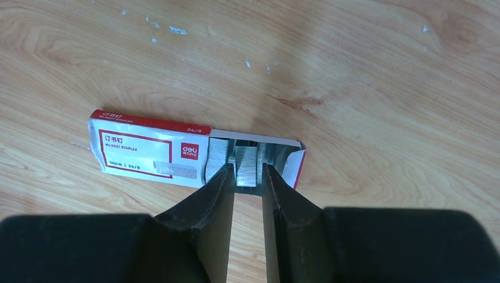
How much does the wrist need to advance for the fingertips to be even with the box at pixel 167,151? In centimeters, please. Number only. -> 0.5
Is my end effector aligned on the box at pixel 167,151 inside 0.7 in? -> No
